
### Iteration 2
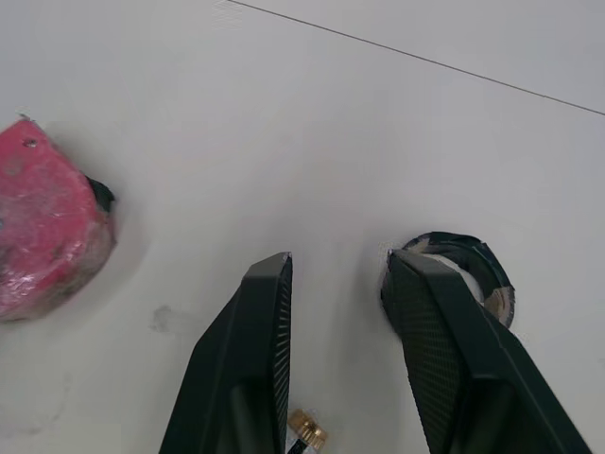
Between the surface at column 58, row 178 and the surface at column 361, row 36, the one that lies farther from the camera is the surface at column 361, row 36.
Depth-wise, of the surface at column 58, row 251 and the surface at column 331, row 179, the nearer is the surface at column 58, row 251.
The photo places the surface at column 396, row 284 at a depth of 9.6 cm.

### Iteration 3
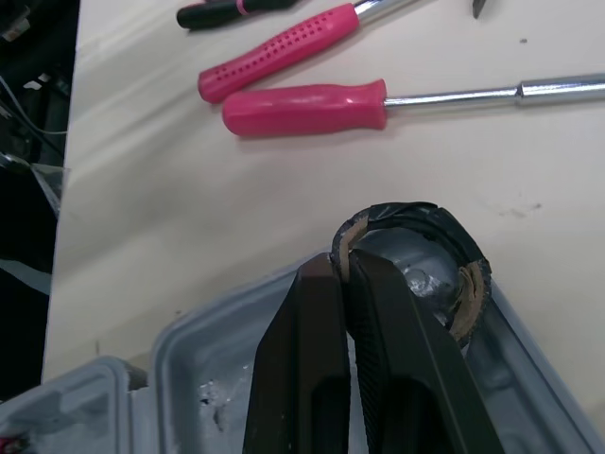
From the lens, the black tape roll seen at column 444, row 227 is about 10.0 cm away.

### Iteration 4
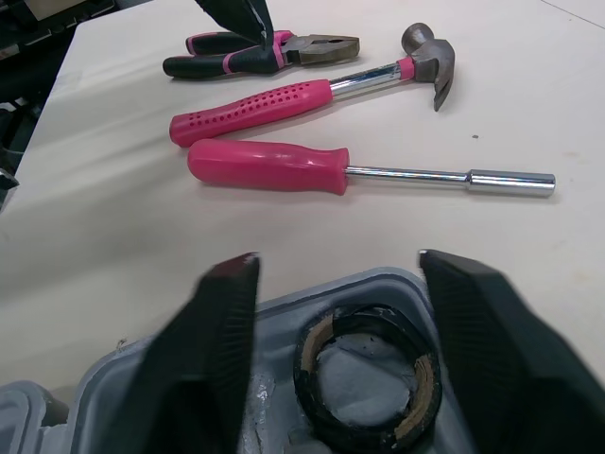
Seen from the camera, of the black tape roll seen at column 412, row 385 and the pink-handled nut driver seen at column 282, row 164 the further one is the pink-handled nut driver.
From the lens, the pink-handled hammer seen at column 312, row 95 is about 23.9 cm away.
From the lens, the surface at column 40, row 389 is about 12.7 cm away.
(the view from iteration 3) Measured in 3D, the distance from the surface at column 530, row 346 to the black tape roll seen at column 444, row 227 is 4.2 cm.
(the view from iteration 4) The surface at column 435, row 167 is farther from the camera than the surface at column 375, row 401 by 8.3 cm.

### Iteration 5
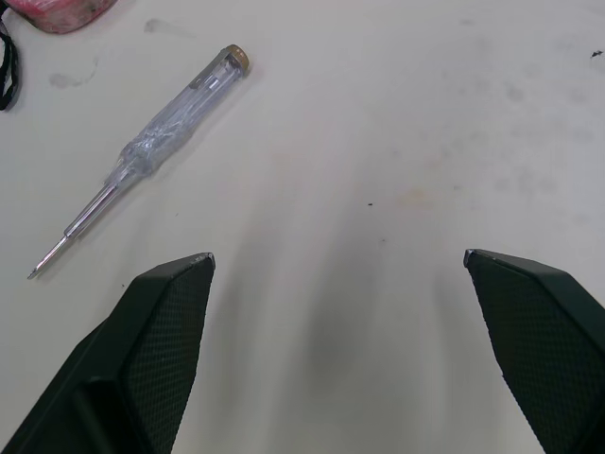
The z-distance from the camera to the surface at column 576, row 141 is 15.8 cm.

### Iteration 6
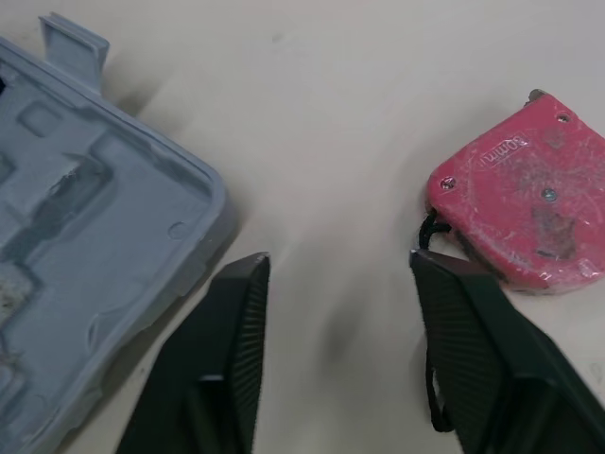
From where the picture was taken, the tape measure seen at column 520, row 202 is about 12.2 cm away.

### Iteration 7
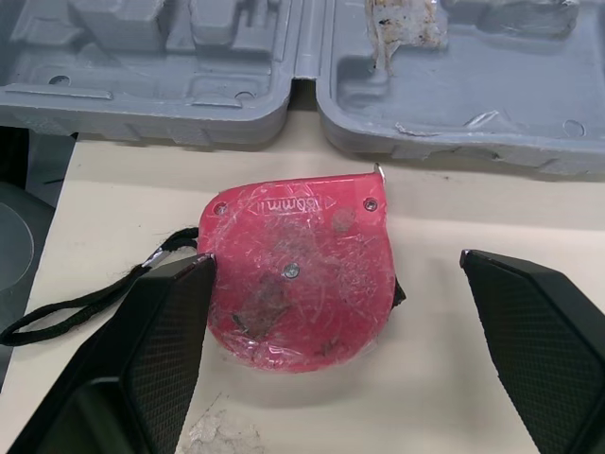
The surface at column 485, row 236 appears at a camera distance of 13.0 cm.
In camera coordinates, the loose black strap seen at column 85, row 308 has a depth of 11.7 cm.
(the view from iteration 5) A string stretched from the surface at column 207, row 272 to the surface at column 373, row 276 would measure 6.8 cm.
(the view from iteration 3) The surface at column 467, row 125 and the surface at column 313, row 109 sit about 7.4 cm from each other.
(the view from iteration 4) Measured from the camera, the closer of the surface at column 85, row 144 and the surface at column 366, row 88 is the surface at column 366, row 88.
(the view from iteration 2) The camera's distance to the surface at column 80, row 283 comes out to 13.2 cm.
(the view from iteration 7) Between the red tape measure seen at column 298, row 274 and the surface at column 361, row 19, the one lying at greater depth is the surface at column 361, row 19.
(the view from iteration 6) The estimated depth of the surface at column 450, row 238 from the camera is 13.8 cm.
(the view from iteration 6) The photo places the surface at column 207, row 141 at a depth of 16.8 cm.
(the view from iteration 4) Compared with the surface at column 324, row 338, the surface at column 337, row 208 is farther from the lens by 6.9 cm.
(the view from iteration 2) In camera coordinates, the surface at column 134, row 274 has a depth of 13.6 cm.
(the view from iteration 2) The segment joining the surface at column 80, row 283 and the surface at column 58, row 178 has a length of 3.9 cm.
